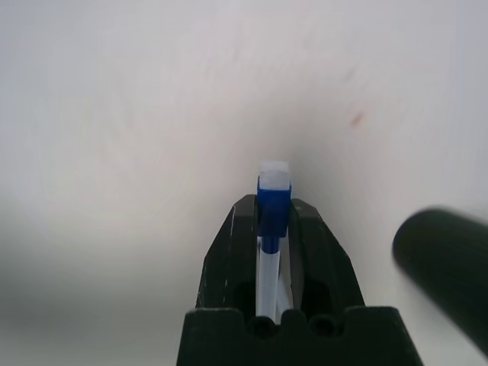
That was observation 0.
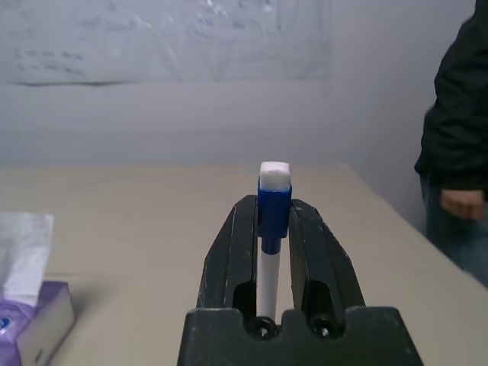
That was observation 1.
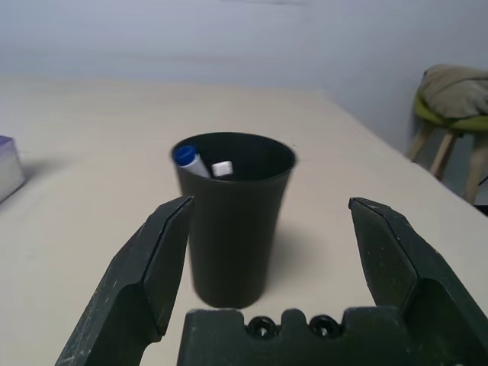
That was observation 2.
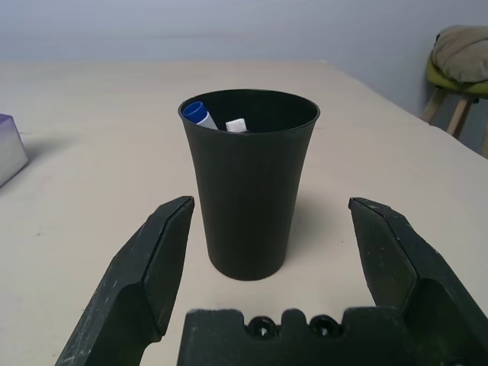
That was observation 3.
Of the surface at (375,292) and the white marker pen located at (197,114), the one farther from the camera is the white marker pen located at (197,114).
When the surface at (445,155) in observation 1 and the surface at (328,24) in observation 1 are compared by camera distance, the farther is the surface at (328,24) in observation 1.
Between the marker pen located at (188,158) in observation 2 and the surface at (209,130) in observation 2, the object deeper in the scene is the surface at (209,130) in observation 2.
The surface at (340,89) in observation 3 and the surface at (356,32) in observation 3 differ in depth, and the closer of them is the surface at (340,89) in observation 3.
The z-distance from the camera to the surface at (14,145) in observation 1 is 54 in.
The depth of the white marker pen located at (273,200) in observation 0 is 5 in.
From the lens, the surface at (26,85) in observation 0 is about 7 in away.
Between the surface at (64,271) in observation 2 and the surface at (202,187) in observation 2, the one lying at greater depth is the surface at (64,271) in observation 2.
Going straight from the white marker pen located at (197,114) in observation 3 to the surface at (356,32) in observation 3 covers 53 in.
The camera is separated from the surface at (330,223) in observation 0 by 9 in.
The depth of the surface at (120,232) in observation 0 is 8 in.
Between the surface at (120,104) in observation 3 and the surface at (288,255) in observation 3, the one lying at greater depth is the surface at (120,104) in observation 3.
